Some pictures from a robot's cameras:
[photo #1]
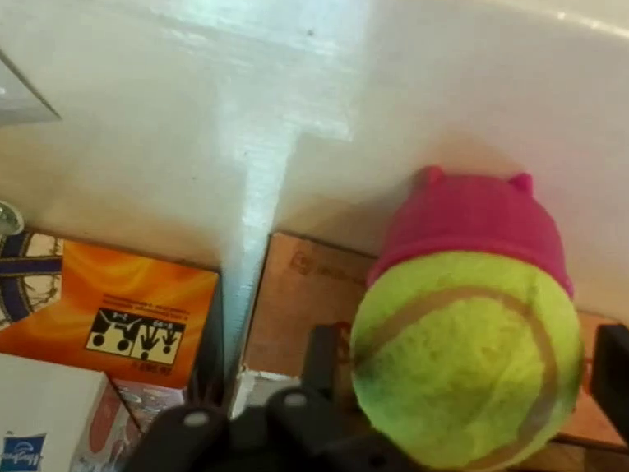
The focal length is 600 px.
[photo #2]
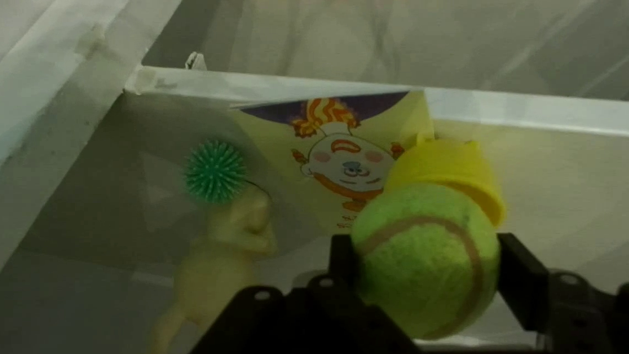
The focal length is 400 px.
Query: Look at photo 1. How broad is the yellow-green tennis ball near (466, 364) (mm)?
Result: About 61 millimetres
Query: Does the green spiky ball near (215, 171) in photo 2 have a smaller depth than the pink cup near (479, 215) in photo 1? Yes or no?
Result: No
